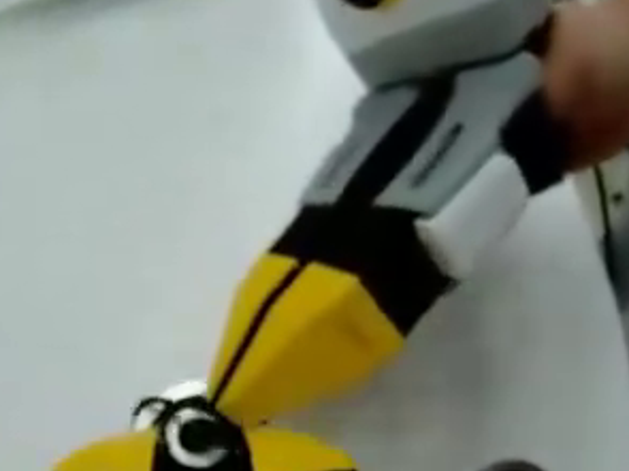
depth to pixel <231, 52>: 39.8 cm
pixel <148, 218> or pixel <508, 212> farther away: pixel <148, 218>
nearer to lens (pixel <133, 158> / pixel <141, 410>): pixel <141, 410>
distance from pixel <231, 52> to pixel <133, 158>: 19.6 cm
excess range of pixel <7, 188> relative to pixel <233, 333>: 9.5 cm
